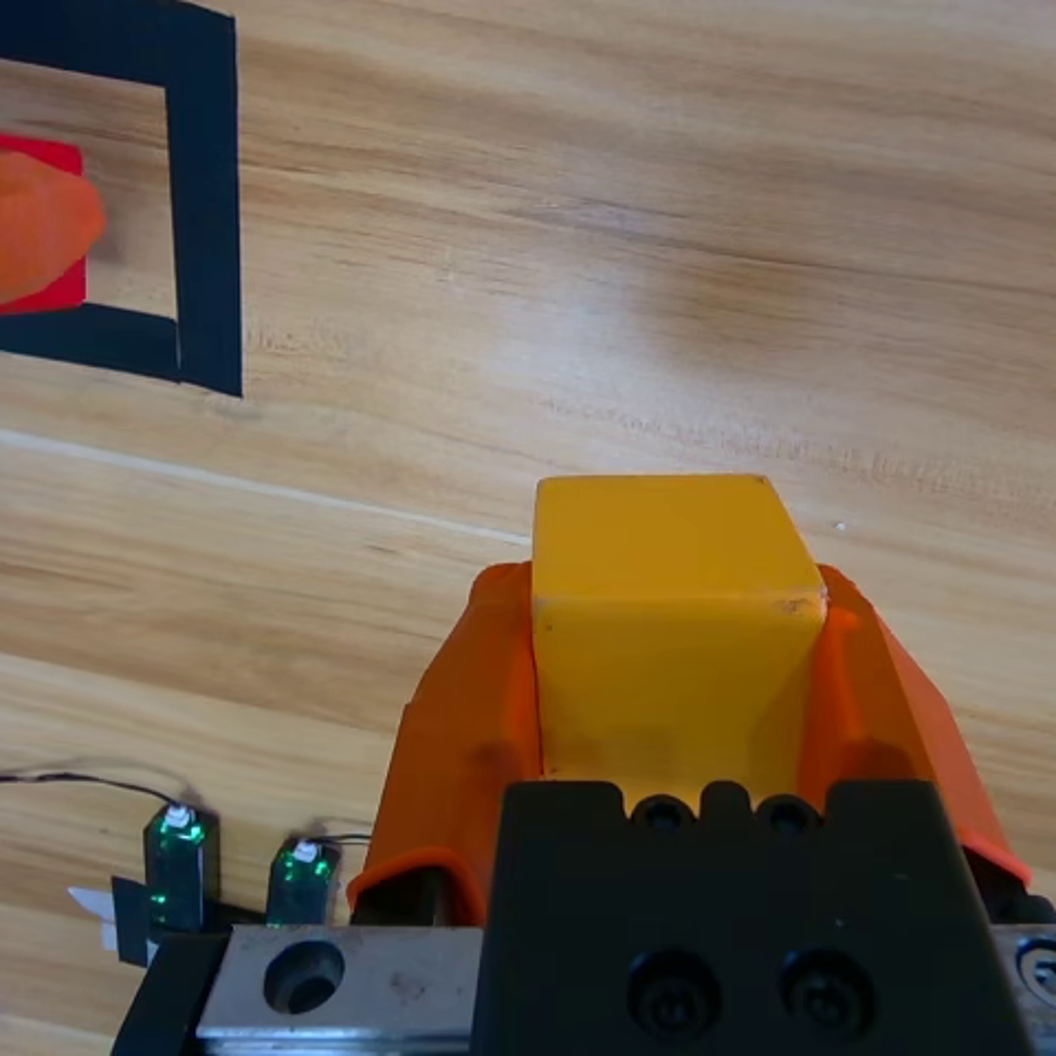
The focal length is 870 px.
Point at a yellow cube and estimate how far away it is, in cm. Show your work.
Location: (678, 584)
Edges: (535, 641), (812, 641)
Span in pixels = 812 - 535 = 277 px
Real span: about 3.9 cm
Depth = focal length * real span / span in pixels = 870 * 3.9 / 277 = 12.2 cm
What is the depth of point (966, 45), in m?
0.202
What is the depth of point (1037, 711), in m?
0.282
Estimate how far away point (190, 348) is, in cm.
25.8
